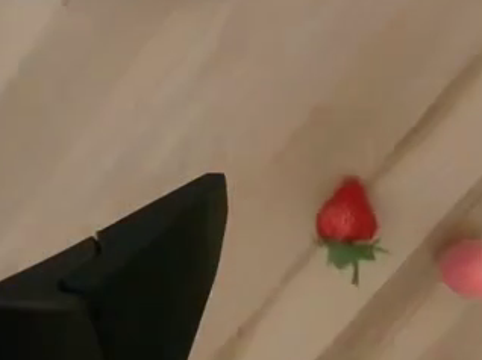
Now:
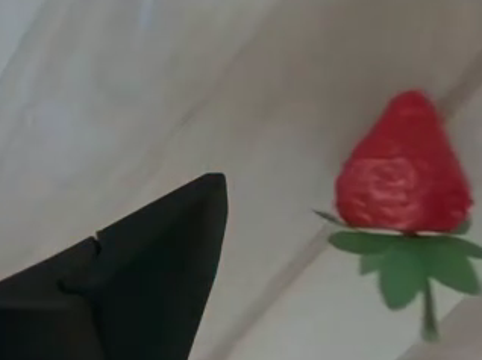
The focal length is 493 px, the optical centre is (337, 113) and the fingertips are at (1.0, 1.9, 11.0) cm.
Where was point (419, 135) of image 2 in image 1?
[354, 198]
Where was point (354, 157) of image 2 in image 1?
[324, 204]
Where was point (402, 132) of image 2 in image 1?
[347, 195]
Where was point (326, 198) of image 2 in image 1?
[311, 225]
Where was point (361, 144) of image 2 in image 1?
[328, 199]
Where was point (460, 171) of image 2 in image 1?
[373, 217]
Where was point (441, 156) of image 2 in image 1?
[365, 209]
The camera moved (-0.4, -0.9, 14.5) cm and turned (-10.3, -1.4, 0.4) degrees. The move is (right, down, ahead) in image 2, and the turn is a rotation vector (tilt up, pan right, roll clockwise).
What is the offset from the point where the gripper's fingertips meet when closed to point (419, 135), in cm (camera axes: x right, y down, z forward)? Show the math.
In image 1: (354, 198)
Lens distortion: small
With the camera's turn undone = (354, 198) rotated by (10.3, 1.4, -0.4) degrees = (366, 108)
Disparity in x = 366 - 419 = -53 px
Pixels from centre = 366 - 337 = 29 px
Depth = (focal length · move right - pixels from centre · move ahead) / disparity = (493 · (-0.4) - 29 · 14.5) / (-53) = (-197.2 - 420.5) / (-53) = -617.7 / (-53) = 11.7 cm
Right of the camera = (x - centre x) · depth / focal length = (419 - 337) · 11.7 / 493 = 1.9 cm
Down from the camera = (y - centre y) · depth / focal length = (135 - 113) · 11.7 / 493 = 0.5 cm
From the fingertips = (right, down, depth) - fingertips = (1.9, 0.5, 11.7) - (1.0, 1.9, 11.0) = (0.9, -1.4, 0.7) cm
Between the fingers? maybe
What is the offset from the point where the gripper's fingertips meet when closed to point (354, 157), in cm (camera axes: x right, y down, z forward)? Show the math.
In image 1: (324, 204)
Lens distortion: small
With the camera's turn undone = (324, 204) rotated by (10.3, 1.4, -0.4) degrees = (337, 114)
Disparity in y = 114 - 157 = -43 px
Pixels from centre = 114 - 113 = 1 px
Depth = (focal length · move down - pixels from centre · move ahead) / disparity = (493 · (-0.9) - 1 · 14.5) / (-43) = (-443.7 - 14.5) / (-43) = -458.2 / (-43) = 10.7 cm
Right of the camera = (x - centre x) · depth / focal length = (354 - 337) · 10.7 / 493 = 0.4 cm
Down from the camera = (y - centre y) · depth / focal length = (157 - 113) · 10.7 / 493 = 1.0 cm
From the fingertips = (right, down, depth) - fingertips = (0.4, 1.0, 10.7) - (1.0, 1.9, 11.0) = (-0.6, -0.9, -0.3) cm
Between the fingers? yes
